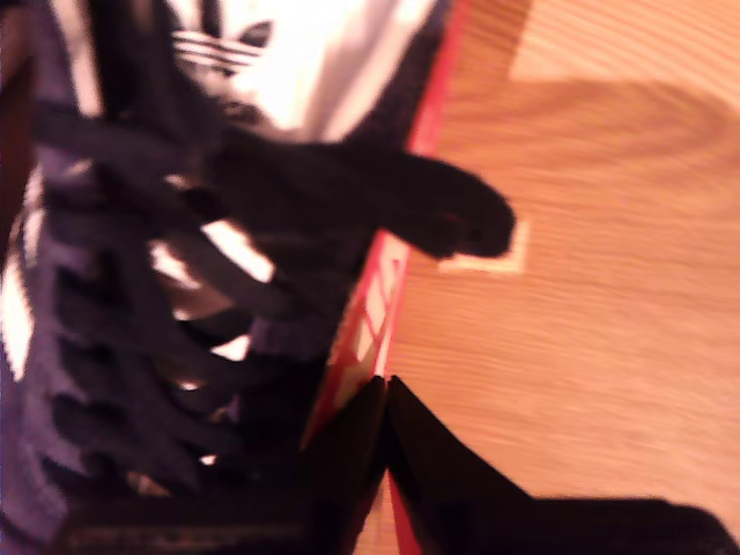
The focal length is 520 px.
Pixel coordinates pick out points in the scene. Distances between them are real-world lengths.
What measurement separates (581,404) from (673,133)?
99 mm

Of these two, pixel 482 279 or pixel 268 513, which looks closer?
pixel 268 513

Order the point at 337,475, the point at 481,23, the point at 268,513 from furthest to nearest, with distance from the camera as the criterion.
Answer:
1. the point at 481,23
2. the point at 337,475
3. the point at 268,513

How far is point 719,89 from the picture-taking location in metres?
0.18

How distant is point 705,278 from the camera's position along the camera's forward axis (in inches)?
7.23

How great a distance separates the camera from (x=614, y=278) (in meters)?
0.18

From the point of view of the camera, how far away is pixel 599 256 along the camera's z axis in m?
0.18

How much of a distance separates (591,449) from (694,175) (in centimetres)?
10.1

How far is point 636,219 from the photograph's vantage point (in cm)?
18.2

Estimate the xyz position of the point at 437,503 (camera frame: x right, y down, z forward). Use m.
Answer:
(0.008, 0.032, 0.074)

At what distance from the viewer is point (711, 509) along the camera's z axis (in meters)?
0.18

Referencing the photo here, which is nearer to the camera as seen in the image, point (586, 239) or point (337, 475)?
point (337, 475)

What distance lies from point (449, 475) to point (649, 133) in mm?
151

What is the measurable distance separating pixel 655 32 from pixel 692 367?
116 millimetres

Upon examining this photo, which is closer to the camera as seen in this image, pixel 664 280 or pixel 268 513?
pixel 268 513

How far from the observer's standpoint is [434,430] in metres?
0.10

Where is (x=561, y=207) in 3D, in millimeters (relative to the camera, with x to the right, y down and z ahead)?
(63, -24, 180)

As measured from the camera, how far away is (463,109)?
178 millimetres

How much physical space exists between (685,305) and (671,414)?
38 mm

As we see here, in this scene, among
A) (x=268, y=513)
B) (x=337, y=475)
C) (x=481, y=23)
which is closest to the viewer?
(x=268, y=513)

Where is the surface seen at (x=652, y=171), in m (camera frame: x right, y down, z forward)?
(0.095, -0.036, 0.182)

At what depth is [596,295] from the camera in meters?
0.18

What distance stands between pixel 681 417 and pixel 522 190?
0.10 m
